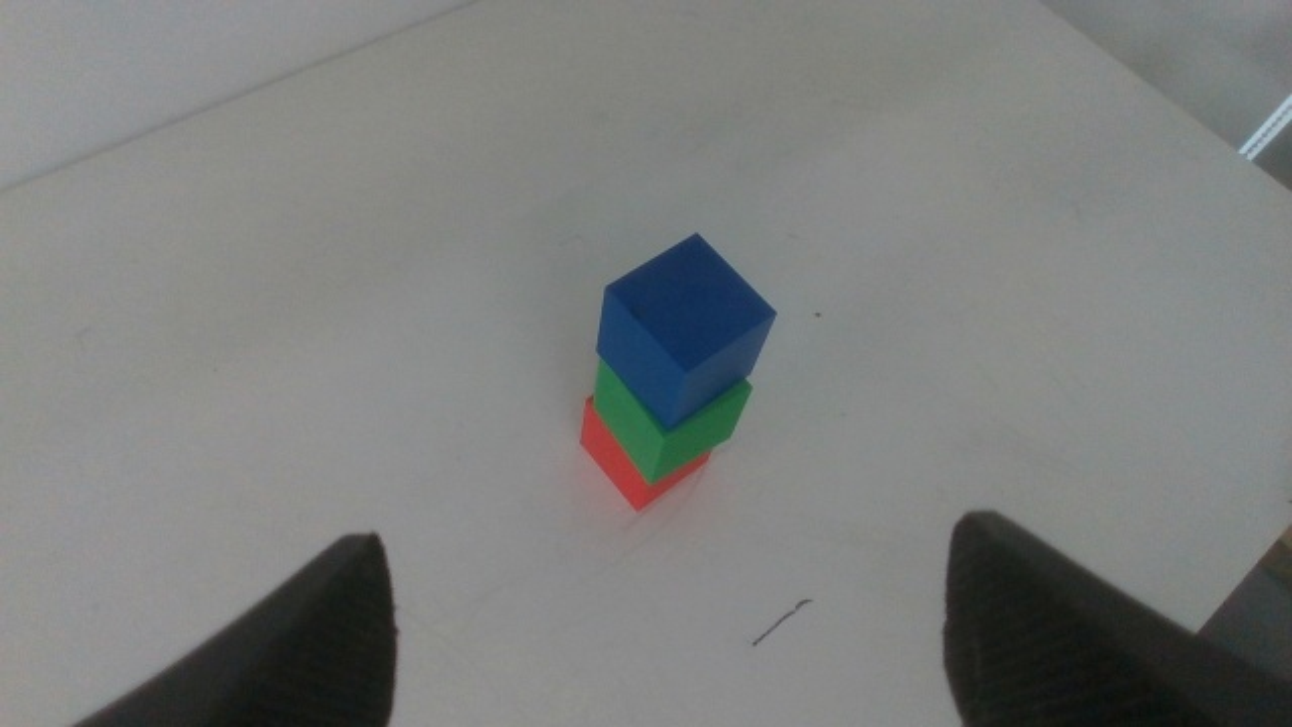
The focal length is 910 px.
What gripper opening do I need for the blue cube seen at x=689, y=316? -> 6.9 cm
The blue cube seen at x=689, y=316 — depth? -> 37.9 cm
